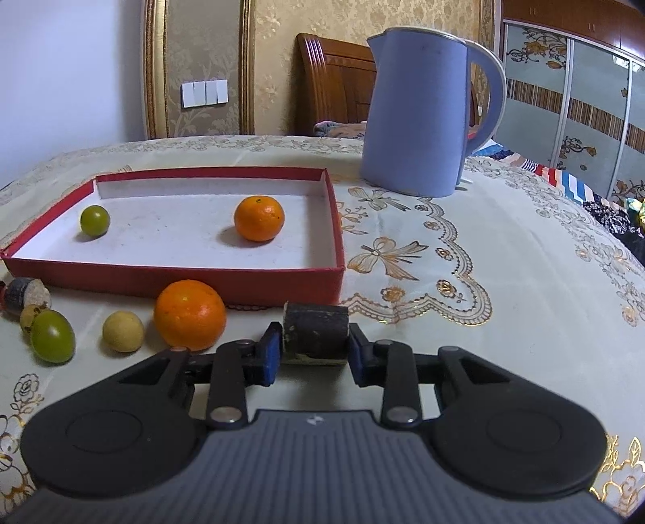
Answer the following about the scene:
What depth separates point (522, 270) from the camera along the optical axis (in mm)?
244

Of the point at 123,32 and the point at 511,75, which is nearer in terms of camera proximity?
the point at 123,32

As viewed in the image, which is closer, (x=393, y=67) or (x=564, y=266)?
(x=564, y=266)

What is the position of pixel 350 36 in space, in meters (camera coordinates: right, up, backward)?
(0.176, 1.083, -1.185)

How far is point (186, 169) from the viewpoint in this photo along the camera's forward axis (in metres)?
0.328

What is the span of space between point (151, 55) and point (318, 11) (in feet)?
2.539

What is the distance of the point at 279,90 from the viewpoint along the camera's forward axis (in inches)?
44.07

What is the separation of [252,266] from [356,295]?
8.4 cm

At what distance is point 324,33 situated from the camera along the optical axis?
109.8cm

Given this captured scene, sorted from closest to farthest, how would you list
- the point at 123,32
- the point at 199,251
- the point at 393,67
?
the point at 199,251 < the point at 393,67 < the point at 123,32

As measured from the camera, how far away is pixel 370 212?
0.321 meters

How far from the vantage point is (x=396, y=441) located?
0.049 metres

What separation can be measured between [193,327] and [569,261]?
1.275 feet

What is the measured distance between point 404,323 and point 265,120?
1167mm

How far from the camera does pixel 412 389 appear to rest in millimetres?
66

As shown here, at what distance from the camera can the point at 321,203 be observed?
1.063 ft

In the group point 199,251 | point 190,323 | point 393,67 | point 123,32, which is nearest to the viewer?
point 190,323

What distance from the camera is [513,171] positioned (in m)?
0.576

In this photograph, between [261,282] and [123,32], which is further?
[123,32]

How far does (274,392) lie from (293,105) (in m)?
1.281

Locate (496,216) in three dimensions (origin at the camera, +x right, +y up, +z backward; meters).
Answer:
(0.241, 0.054, -0.346)

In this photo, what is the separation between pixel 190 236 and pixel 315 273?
0.147 metres

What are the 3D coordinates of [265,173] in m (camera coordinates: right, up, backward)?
(-0.057, 0.095, -0.332)
